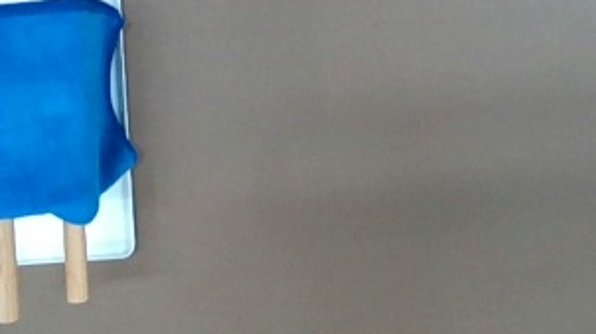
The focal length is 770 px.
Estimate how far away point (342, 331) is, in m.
0.65
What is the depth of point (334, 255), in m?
0.65
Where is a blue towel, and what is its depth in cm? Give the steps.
Location: (46, 141)
Opposite edges: (50, 0), (50, 212)
Apparent size = 212 − 0 = 212 px
Actual size ≈ 13.5 cm
Distance = focal length × actual size / apparent size = 770 × 13.5 / 212 = 49.0 cm
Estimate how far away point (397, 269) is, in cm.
65.3
